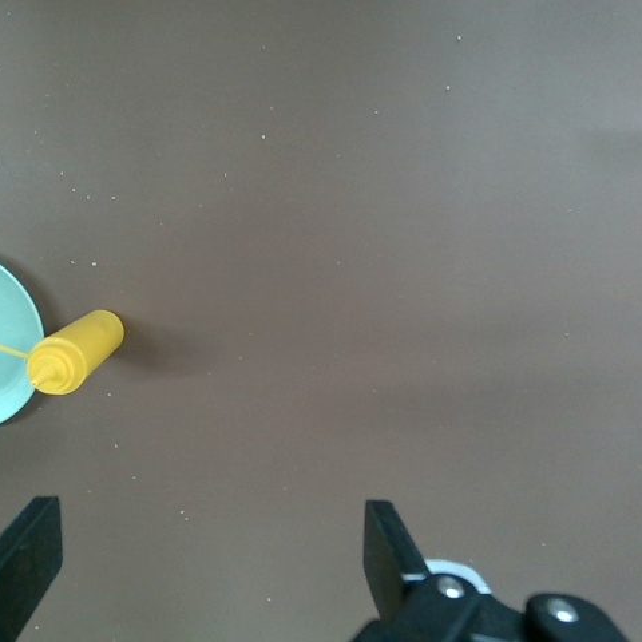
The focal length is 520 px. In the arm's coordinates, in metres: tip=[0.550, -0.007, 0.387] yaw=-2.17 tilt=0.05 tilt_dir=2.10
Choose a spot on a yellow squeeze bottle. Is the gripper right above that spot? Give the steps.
Yellow squeeze bottle: at (71, 353)
Where the gripper would land: (245, 321)
Offset right in the image: about -0.137 m
Offset up in the image: about -0.004 m
Image right, in the arm's axes = (cos(yaw), sin(yaw)) = (cos(-2.17), sin(-2.17)) = (-0.564, -0.826)
Image up, in the arm's axes = (-sin(yaw), cos(yaw)) = (0.826, -0.564)
Move = offset right * image right + offset up * image up = -0.137 * (-0.564, -0.826) + (-0.004) * (0.826, -0.564) = (0.074, 0.115) m
Goal = tip + move = (0.550, -0.007) + (0.074, 0.115) = (0.624, 0.108) m
Length of the move = sqrt(0.074^2 + 0.115^2) = 0.137 m
Lined up (within 0.02 m)? 0.137 >= 0.02, so no
